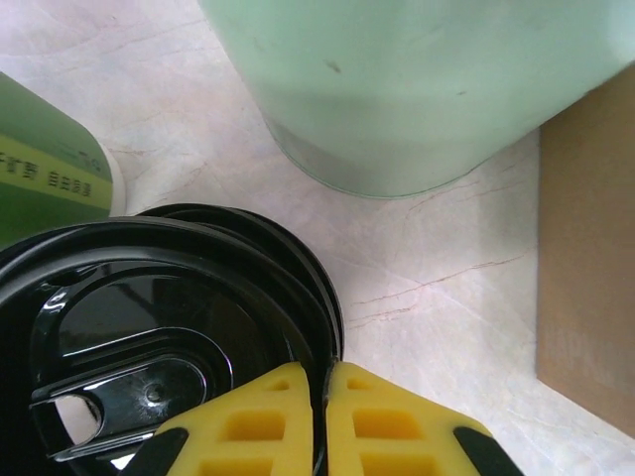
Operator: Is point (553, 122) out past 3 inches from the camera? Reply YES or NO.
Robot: YES.
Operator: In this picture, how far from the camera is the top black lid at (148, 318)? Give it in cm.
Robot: 10.3 centimeters.
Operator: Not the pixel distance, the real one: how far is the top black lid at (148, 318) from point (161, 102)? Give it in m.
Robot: 0.101 meters.
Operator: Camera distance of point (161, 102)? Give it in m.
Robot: 0.163 meters.
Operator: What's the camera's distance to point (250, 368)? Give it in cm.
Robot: 10.9 centimeters.
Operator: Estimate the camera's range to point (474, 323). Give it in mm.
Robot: 147 millimeters.
